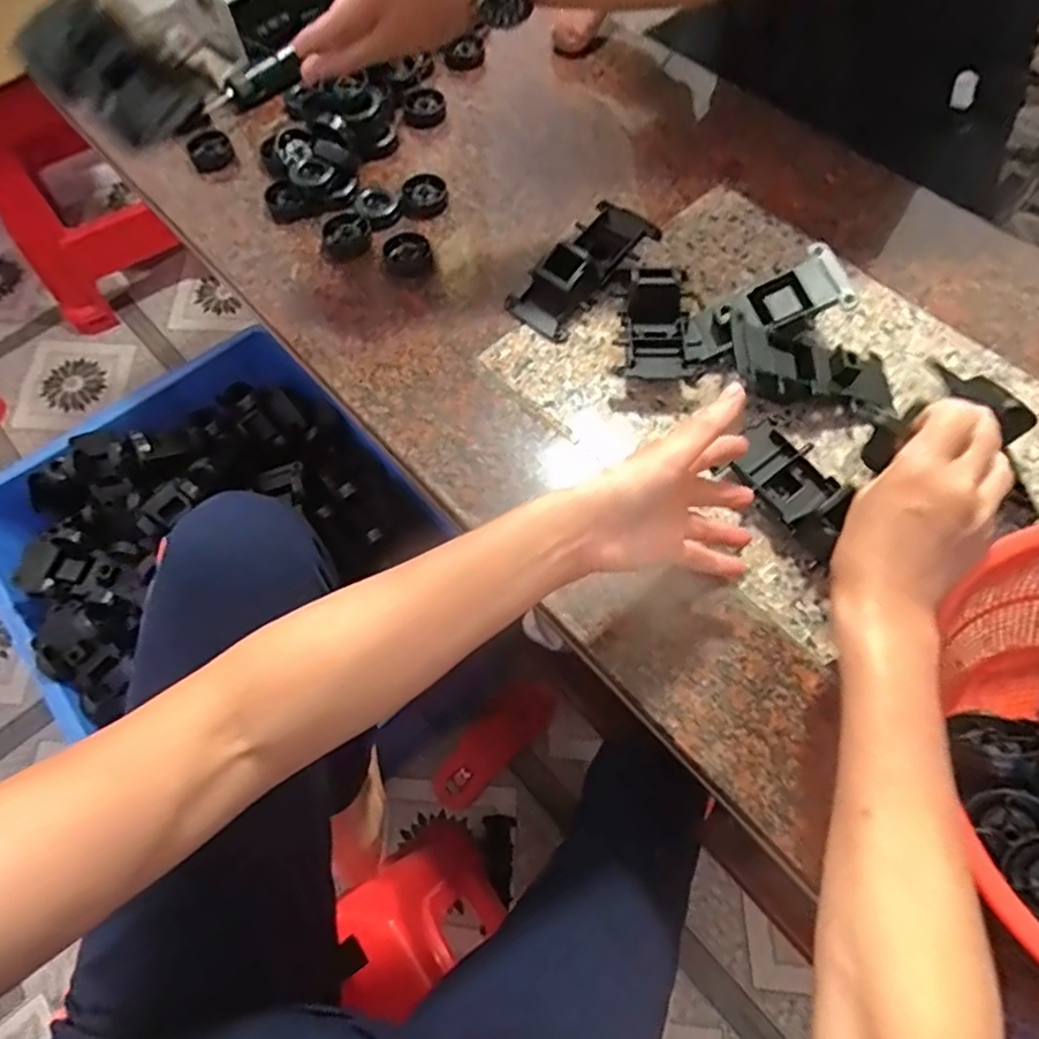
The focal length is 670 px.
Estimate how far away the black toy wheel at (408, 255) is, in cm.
66.7
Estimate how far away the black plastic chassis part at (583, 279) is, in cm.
62.8
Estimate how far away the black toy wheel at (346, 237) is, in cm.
67.8
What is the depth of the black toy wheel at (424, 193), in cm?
69.4
